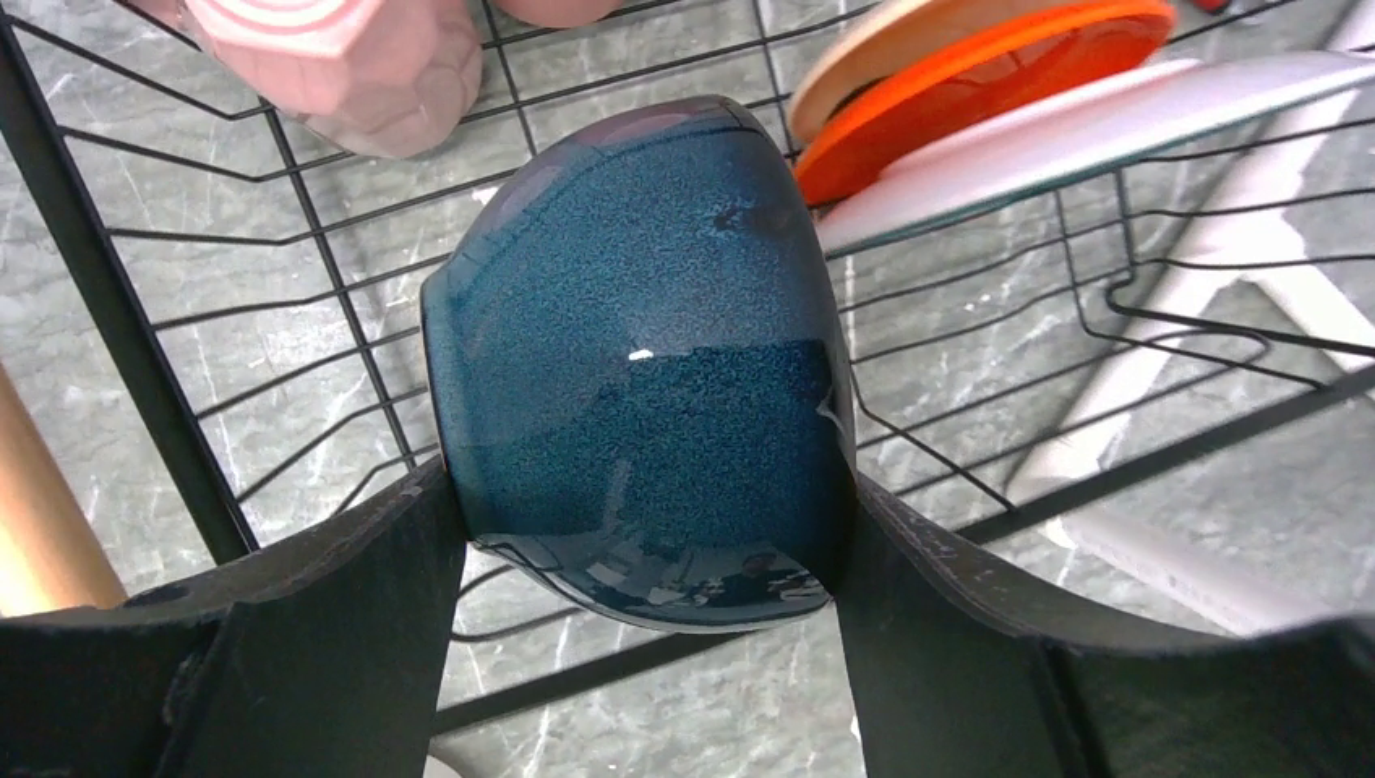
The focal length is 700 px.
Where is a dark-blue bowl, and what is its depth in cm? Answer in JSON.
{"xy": [638, 344], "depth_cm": 10.7}
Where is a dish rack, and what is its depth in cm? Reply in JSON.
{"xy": [1095, 214], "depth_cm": 38.5}
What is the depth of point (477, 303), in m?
0.115
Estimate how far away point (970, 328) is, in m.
0.386
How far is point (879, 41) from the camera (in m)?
0.238
